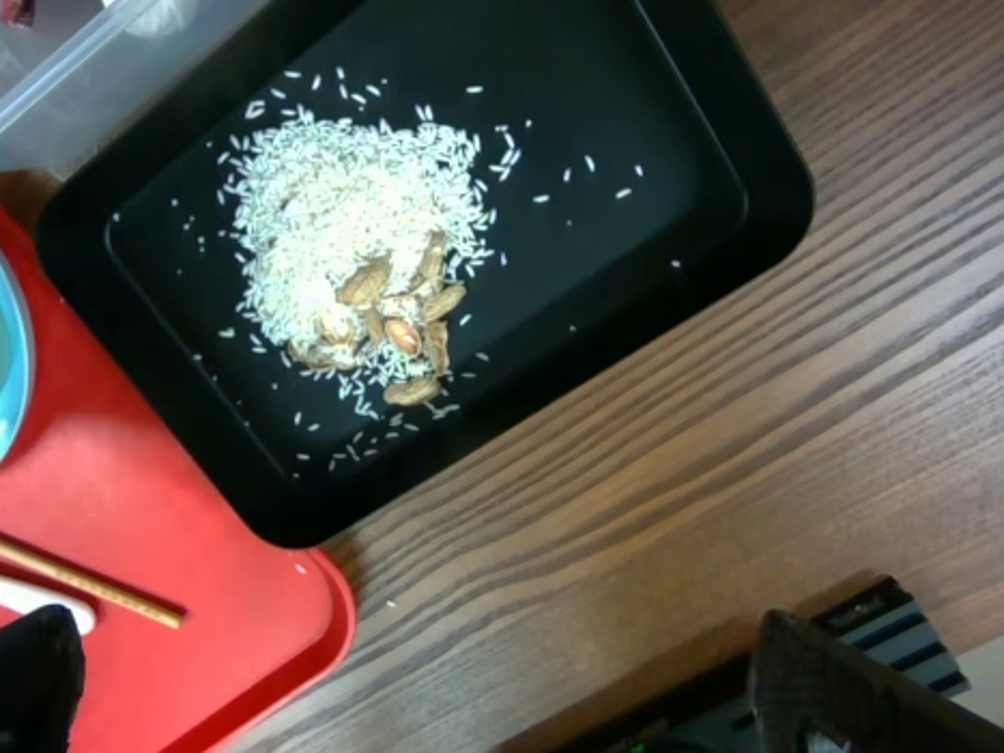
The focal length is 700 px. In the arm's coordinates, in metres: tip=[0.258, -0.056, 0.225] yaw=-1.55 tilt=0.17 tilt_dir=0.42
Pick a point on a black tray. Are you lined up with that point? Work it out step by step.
Black tray: pixel (624, 76)
Where the gripper would land: (452, 325)
Offset right in the picture ≈ 0.068 m
Offset up in the picture ≈ 0.105 m
Picture right, in the arm's axes = (cos(yaw), sin(yaw)) = (cos(-1.55), sin(-1.55)) = (0.021, -1.000)
Picture up, in the arm's axes = (-sin(yaw), cos(yaw)) = (1.000, 0.021)
Move = offset right · picture right + offset up · picture up = 0.068 · (0.021, -1.000) + 0.105 · (1.000, 0.021) = (0.106, -0.066) m
Goal = tip + move = (0.258, -0.056) + (0.106, -0.066) = (0.364, -0.122) m
Distance to move = √(0.106² + (-0.066)²) = 0.125 m
Lined up (within 0.02 m)? 0.125 ≥ 0.02, so no
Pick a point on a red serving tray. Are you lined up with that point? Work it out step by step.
Red serving tray: pixel (99, 493)
Where the gripper would land: (452, 325)
Offset right in the picture ≈ -0.183 m
Offset up in the picture ≈ -0.092 m
Picture right, in the arm's axes = (cos(yaw), sin(yaw)) = (cos(-1.55), sin(-1.55)) = (0.021, -1.000)
Picture up, in the arm's axes = (-sin(yaw), cos(yaw)) = (1.000, 0.021)
Move = offset right · picture right + offset up · picture up = -0.183 · (0.021, -1.000) + (-0.092) · (1.000, 0.021) = (-0.096, 0.181) m
Goal = tip + move = (0.258, -0.056) + (-0.096, 0.181) = (0.162, 0.125) m
Distance to move = √((-0.096)² + 0.181²) = 0.205 m
Lined up (within 0.02 m)? 0.205 ≥ 0.02, so no
